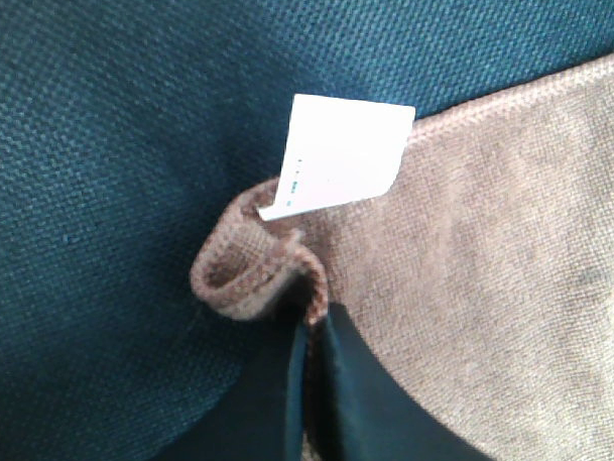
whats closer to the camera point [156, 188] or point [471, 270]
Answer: point [156, 188]
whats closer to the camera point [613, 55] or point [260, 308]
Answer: point [260, 308]
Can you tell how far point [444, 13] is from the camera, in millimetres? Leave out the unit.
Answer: 118
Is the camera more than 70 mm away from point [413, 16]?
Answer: yes
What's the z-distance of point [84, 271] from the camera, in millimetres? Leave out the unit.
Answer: 104
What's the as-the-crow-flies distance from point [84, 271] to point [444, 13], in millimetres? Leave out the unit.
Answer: 100
